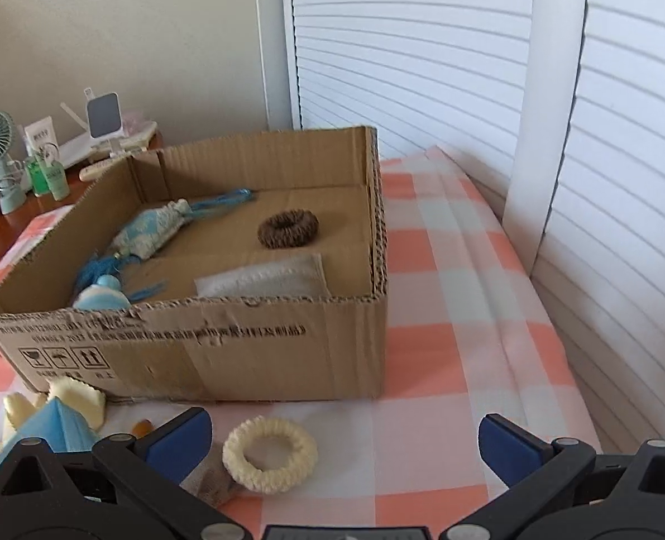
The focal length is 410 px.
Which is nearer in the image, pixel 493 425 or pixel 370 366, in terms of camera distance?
pixel 493 425

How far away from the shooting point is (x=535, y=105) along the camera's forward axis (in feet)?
0.96

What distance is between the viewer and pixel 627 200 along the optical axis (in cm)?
23.9

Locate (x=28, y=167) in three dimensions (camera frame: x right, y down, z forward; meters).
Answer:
(-0.592, -0.219, 0.637)

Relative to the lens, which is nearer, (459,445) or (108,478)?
(108,478)

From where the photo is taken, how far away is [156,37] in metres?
0.80

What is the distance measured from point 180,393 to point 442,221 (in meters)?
0.26

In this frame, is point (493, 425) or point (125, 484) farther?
point (493, 425)

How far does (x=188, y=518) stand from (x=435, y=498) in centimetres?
15.5

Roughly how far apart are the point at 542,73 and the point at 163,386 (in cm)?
34.7

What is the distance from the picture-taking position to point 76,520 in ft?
0.16

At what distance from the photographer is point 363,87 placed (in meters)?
0.65

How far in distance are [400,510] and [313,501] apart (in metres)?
0.04

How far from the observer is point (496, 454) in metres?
0.11

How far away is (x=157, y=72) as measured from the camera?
0.84 metres

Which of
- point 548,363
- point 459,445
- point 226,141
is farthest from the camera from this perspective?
point 226,141

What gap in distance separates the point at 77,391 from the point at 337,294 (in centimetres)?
18.2

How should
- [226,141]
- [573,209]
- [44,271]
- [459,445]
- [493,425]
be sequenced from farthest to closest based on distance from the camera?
[226,141], [573,209], [44,271], [459,445], [493,425]

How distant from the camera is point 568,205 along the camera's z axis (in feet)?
0.98

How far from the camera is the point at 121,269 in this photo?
1.018 feet

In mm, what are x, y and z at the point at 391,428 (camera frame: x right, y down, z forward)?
(31, 84, 209)

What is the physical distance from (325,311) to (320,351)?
1.01 inches

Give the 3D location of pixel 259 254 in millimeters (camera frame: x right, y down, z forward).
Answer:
(-55, -12, 312)
